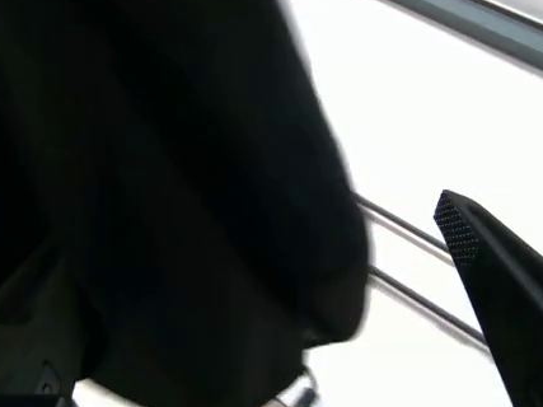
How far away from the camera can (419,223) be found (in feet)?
3.311

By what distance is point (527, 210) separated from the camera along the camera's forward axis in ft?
3.281

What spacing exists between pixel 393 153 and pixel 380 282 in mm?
347

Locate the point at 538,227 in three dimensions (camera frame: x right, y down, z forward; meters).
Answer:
(0.611, 0.054, 0.981)

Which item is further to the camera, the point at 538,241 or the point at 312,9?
the point at 312,9

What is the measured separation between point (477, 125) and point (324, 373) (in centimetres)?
73.5

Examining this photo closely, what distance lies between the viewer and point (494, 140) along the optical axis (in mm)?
1082

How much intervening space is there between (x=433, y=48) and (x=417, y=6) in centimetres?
16.5

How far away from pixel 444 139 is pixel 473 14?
15.72 inches

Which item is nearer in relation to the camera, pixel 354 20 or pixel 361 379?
pixel 361 379

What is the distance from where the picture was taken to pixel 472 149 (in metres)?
1.078

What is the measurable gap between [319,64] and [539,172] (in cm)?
64.1

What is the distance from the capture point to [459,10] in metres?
1.218

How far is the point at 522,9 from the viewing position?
1162 mm

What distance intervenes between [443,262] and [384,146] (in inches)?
12.98

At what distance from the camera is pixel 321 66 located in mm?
1236

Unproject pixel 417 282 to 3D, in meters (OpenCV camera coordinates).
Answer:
(0.329, 0.180, 0.954)

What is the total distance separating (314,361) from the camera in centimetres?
90.1

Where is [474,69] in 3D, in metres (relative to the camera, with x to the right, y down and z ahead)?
(0.558, -0.369, 1.174)

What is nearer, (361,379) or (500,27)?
(361,379)

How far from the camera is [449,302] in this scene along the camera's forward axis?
0.930 meters
